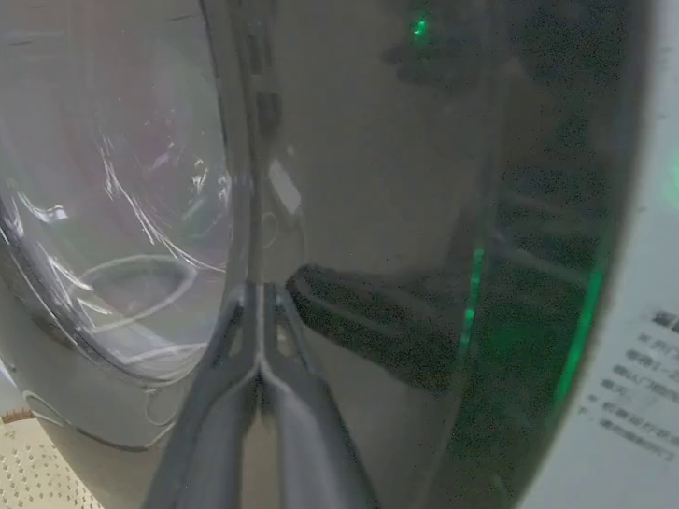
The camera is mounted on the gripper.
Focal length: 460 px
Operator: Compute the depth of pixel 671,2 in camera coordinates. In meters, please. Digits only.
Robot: 0.119
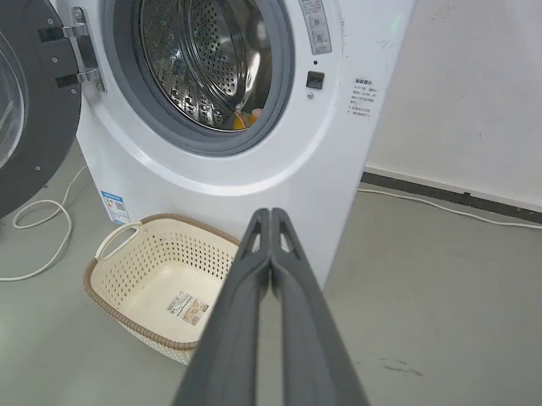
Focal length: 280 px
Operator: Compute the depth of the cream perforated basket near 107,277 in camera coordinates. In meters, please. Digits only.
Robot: 0.550
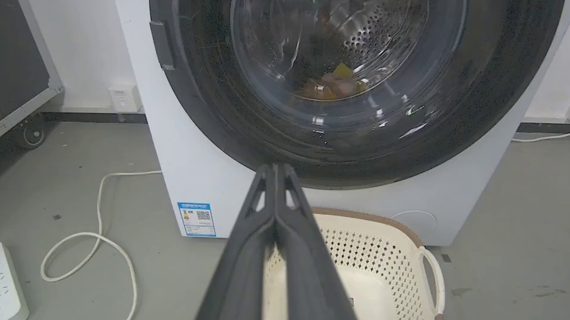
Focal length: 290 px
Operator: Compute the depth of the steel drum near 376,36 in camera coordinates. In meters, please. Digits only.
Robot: 0.425
